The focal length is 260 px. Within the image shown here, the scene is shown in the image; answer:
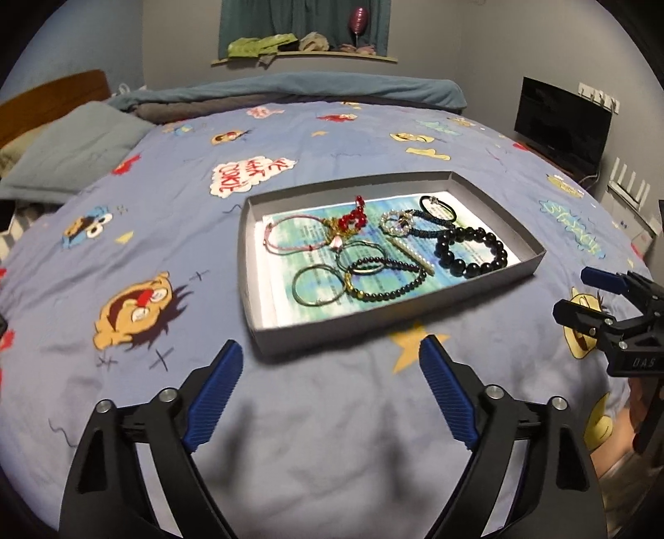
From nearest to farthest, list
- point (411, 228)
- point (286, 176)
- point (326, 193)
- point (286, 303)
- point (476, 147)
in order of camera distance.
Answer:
point (286, 303)
point (411, 228)
point (326, 193)
point (286, 176)
point (476, 147)

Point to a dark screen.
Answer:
(560, 120)

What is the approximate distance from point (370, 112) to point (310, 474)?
101.1 centimetres

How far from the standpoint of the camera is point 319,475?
0.126m

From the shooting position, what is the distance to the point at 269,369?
0.167 metres

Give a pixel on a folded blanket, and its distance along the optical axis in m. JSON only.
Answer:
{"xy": [291, 89], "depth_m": 0.910}

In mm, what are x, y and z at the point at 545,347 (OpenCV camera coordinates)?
(208, 71, 177)

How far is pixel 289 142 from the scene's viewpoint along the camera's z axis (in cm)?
51.8

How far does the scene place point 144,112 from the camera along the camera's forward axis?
745 mm

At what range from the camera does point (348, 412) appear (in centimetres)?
15.2

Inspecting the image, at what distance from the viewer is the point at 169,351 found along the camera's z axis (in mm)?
162

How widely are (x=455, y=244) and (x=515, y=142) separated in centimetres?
91.0

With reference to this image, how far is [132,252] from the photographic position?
0.824 feet

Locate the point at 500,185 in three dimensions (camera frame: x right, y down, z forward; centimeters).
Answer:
(32.5, -17.1, 39.4)

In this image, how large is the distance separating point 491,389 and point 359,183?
0.942 ft

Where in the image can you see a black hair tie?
(438,207)

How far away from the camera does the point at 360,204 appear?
29.8cm

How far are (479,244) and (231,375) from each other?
0.281 m

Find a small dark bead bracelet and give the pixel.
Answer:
(384, 280)

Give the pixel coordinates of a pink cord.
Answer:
(286, 239)

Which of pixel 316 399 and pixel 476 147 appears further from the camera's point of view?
pixel 476 147

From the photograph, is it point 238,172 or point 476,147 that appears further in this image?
point 476,147

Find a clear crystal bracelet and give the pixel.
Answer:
(396, 222)
